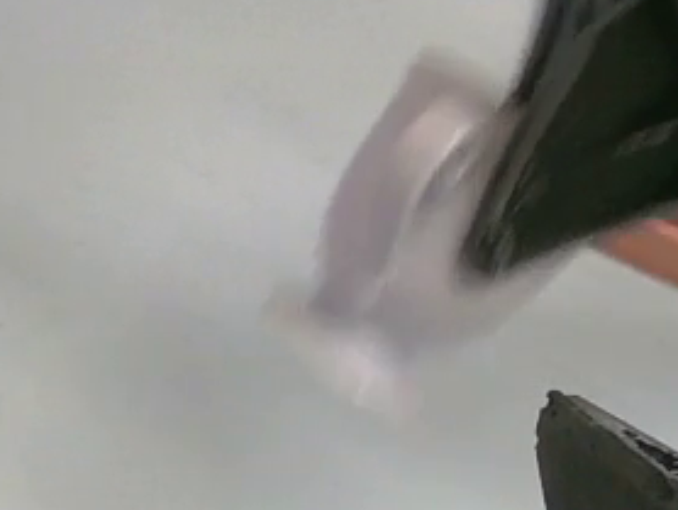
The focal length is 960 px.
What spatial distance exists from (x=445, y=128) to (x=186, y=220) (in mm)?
340

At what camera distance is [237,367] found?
0.550m

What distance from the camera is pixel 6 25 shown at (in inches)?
25.76

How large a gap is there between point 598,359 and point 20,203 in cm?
36.5

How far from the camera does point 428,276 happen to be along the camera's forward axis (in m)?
0.282

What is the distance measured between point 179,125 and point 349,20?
13.9 centimetres

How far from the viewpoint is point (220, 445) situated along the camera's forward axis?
0.530 meters

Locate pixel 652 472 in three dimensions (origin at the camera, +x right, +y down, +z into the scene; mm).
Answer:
(36, 25, 110)

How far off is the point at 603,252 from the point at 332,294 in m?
0.332

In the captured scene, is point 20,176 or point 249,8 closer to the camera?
point 20,176

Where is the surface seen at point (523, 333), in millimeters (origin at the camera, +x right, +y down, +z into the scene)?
(107, 46, 564)

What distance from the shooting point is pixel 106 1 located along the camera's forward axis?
66.5 cm

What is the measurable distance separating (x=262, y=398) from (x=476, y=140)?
0.996 ft

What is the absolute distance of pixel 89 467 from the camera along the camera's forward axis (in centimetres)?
52.3

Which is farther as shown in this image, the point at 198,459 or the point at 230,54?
the point at 230,54

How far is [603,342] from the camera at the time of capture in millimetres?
562

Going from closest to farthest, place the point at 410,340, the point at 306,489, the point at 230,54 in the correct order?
the point at 410,340 → the point at 306,489 → the point at 230,54

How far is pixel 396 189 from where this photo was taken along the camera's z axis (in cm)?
27.2

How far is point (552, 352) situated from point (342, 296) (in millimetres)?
296

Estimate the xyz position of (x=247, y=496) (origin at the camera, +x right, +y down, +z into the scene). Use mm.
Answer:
(-51, 133, 517)

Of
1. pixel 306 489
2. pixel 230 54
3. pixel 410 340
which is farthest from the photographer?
pixel 230 54

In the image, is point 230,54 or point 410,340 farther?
point 230,54

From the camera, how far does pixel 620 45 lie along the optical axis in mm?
251
